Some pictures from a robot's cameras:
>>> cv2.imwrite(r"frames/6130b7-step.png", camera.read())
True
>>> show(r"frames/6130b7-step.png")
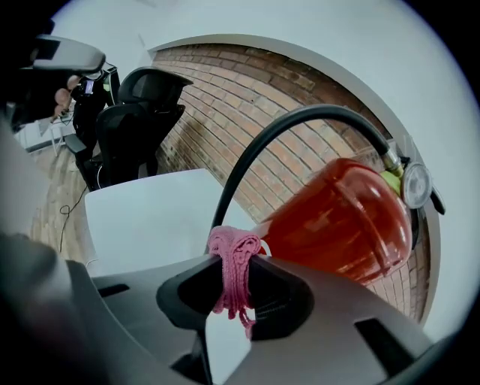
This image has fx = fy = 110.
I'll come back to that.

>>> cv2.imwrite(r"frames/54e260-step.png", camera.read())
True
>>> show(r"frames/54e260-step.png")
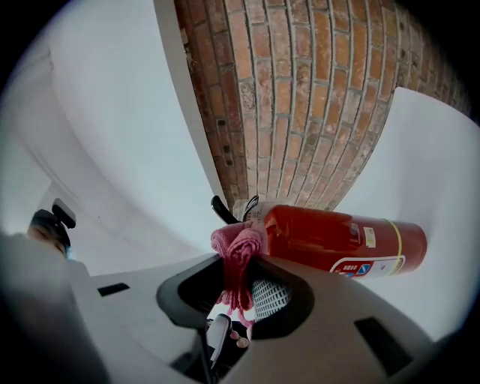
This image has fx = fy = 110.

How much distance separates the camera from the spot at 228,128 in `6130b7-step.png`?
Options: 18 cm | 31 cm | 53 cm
53 cm

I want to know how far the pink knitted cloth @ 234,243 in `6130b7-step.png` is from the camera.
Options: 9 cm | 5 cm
9 cm

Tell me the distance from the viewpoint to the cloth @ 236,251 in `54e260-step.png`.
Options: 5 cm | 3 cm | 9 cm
9 cm

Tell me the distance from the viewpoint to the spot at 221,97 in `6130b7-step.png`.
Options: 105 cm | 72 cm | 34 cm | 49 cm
49 cm

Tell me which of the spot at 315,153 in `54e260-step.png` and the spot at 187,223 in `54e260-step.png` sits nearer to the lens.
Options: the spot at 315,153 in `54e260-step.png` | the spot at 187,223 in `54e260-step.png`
the spot at 315,153 in `54e260-step.png`

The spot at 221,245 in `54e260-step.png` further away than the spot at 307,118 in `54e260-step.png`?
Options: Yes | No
No

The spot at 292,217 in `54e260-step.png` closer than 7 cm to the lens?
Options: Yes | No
No

